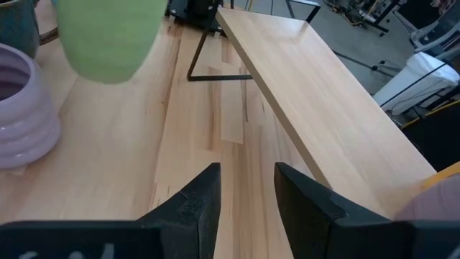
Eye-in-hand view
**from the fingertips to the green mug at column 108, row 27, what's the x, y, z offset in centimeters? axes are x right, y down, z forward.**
(-10.6, -10.1, 7.4)

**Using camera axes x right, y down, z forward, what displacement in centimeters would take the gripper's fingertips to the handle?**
(-26.5, -15.3, 21.6)

